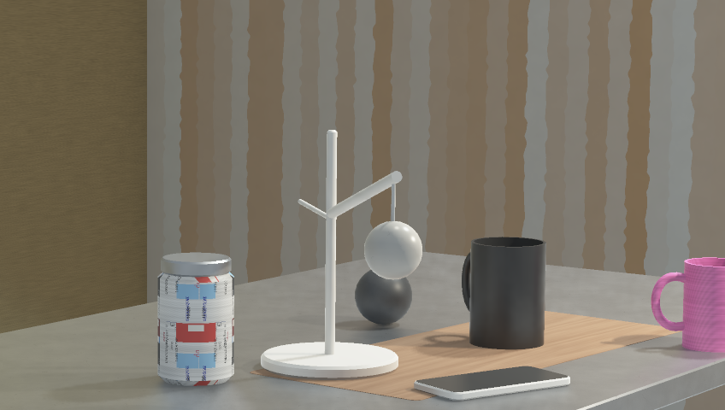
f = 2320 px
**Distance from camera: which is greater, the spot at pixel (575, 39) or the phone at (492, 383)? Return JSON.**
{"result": "spot at pixel (575, 39)"}

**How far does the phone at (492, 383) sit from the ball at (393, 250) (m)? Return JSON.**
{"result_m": 0.19}

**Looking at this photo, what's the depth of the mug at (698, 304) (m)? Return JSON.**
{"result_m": 2.53}

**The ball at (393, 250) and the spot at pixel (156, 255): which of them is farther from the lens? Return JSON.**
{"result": "spot at pixel (156, 255)"}

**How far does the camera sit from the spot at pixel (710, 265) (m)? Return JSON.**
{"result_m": 2.59}

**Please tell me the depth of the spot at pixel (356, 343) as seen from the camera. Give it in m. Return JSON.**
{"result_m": 2.48}

